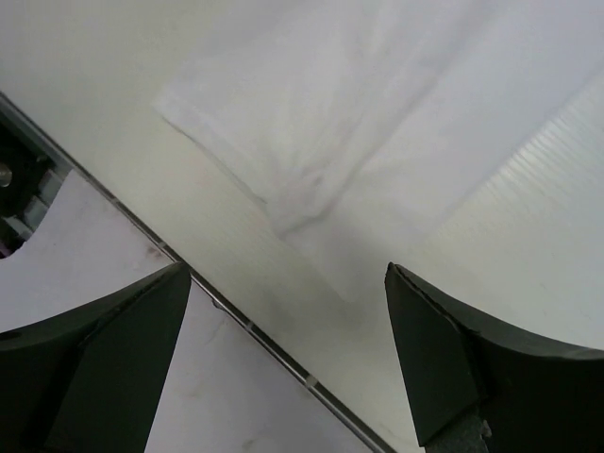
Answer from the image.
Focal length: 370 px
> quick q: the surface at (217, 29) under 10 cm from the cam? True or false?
false
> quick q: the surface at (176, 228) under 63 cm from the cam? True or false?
true
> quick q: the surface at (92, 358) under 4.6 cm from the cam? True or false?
false
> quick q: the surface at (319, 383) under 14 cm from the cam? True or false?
false
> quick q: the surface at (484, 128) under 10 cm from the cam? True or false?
false
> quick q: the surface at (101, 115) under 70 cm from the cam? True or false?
true
